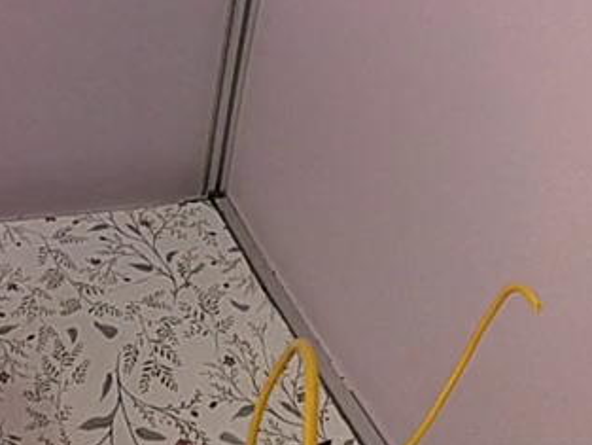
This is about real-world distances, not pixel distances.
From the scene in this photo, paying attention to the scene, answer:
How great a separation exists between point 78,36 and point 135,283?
32.0 cm

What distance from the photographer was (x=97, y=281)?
767 mm

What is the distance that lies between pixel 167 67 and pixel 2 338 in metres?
0.420

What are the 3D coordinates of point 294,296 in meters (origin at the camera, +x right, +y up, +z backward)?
(-0.002, -0.095, -0.827)

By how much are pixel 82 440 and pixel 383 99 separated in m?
0.443

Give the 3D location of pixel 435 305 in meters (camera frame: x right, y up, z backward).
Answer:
(0.127, -0.077, -0.577)

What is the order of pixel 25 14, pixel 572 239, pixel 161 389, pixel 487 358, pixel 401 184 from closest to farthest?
pixel 572 239, pixel 487 358, pixel 401 184, pixel 161 389, pixel 25 14

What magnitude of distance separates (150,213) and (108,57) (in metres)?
0.225

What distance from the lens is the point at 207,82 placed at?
0.894 metres

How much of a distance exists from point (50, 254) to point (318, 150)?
1.202 ft

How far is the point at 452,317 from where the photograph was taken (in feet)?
1.827

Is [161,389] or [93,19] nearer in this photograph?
[161,389]

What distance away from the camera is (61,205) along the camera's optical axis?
0.909m

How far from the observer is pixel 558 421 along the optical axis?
0.455 m

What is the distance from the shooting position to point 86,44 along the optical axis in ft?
2.563

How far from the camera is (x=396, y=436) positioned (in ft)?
2.160

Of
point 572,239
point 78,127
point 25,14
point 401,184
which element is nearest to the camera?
point 572,239

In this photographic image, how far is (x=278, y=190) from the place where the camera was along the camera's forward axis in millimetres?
835

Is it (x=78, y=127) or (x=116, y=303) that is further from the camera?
(x=78, y=127)

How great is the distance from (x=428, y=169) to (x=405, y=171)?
0.105ft

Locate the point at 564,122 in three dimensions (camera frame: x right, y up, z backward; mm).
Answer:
(187, 67, -419)

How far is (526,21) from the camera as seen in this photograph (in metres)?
0.435

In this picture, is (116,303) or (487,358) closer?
(487,358)
